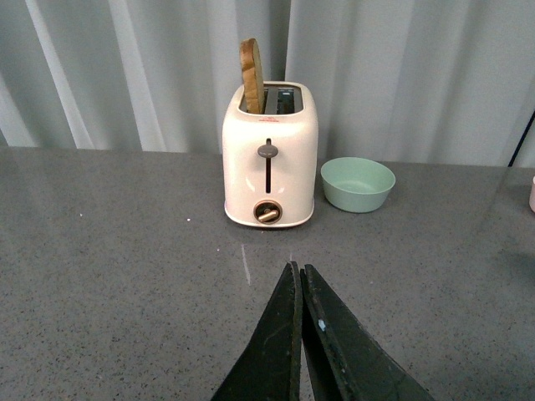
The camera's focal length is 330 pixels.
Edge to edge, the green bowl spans 0.114 m.
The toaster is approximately 0.123 m in width.
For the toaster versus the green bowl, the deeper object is the green bowl.
